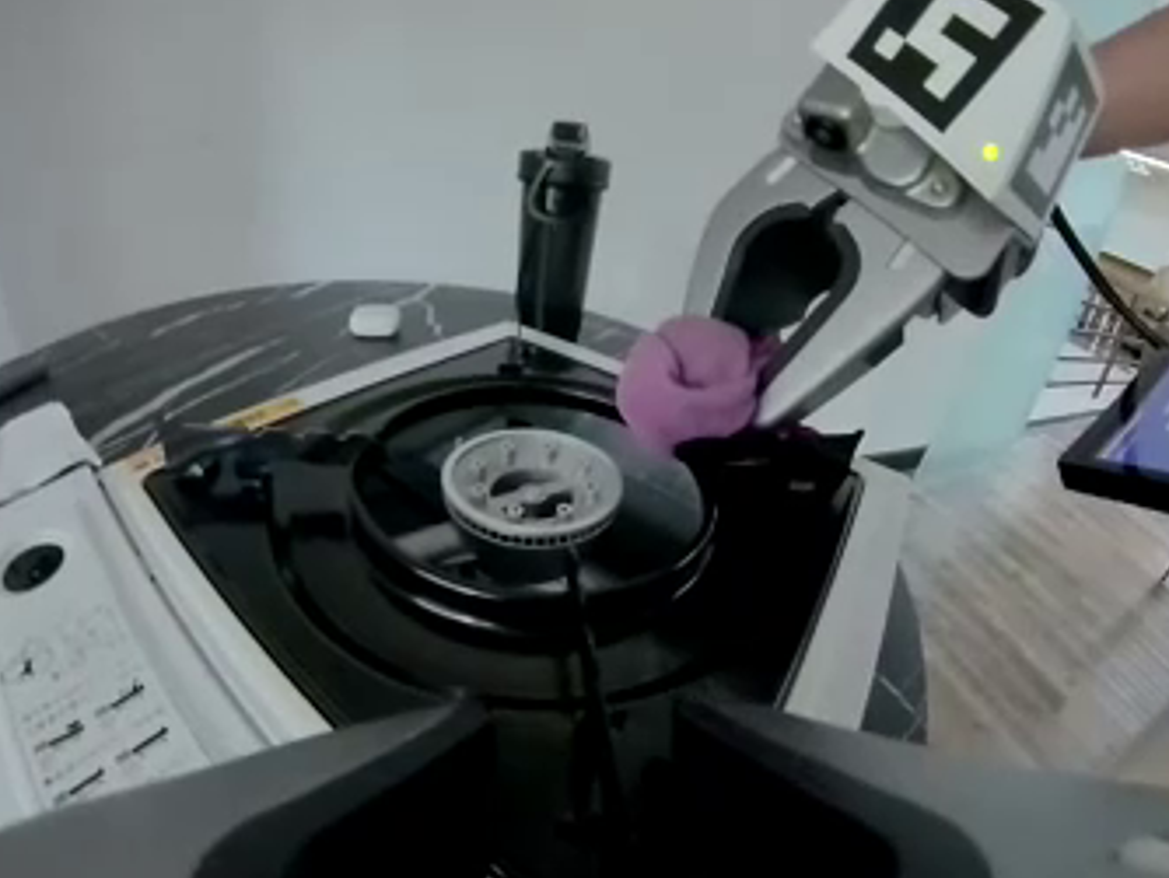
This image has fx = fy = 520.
Which of the two, the burner or the black canister, is further from the camera?
(A) the burner
(B) the black canister
Answer: (B)
Grasp planning: width of the cloth?
(A) 9 centimeters
(B) 6 centimeters
Answer: (B)
